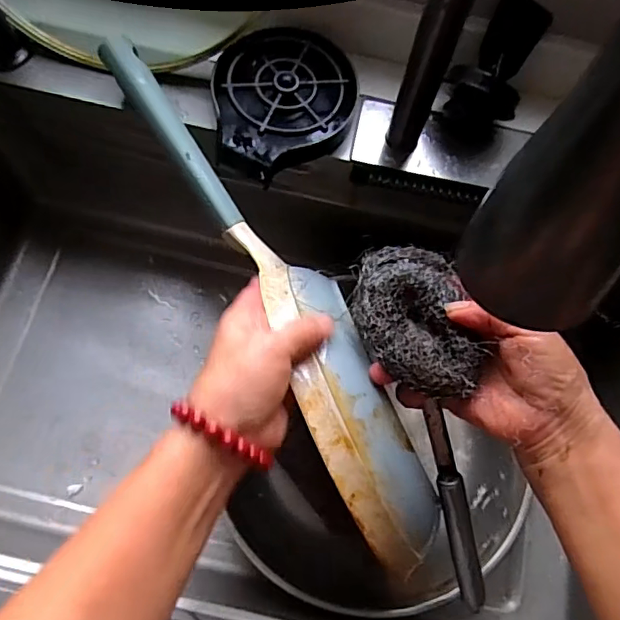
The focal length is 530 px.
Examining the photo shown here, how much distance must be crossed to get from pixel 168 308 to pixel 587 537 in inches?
18.28

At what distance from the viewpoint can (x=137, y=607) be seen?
0.847ft

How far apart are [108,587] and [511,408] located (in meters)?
0.238

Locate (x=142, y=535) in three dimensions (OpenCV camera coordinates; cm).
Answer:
(-8.2, 11.1, 26.1)

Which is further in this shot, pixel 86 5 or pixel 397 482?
pixel 86 5

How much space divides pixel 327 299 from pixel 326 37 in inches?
9.81

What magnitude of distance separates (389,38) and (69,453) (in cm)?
51.9

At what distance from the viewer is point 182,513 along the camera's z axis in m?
0.275

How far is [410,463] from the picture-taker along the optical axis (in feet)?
1.138

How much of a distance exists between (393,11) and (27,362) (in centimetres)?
51.1

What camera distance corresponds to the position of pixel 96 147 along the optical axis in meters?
0.550

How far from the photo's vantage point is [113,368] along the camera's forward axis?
59.5cm

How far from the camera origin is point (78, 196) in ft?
1.907

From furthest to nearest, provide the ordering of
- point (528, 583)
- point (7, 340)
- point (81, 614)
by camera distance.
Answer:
point (7, 340) > point (528, 583) > point (81, 614)

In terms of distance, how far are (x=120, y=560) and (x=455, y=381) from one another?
20.9 cm

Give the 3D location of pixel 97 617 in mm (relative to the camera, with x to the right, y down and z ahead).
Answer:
(-98, 141, 244)

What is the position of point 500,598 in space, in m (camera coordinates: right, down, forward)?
(0.187, 0.284, 0.521)

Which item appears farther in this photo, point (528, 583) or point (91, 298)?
point (91, 298)

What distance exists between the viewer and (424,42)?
35.6 centimetres

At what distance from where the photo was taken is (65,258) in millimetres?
615

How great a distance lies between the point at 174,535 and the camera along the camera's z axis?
27.3 cm

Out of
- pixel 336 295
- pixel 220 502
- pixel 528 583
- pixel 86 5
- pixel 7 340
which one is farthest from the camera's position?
pixel 7 340

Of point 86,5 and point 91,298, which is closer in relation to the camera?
point 86,5
